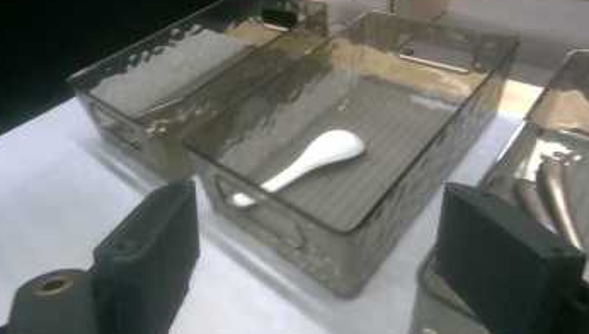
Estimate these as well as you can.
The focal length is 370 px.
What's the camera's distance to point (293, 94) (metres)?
0.355

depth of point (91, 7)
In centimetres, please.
57.4

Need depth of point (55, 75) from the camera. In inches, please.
22.3

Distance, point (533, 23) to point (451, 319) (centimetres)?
209.2

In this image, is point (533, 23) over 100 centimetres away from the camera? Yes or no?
yes

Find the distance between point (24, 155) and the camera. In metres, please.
0.411

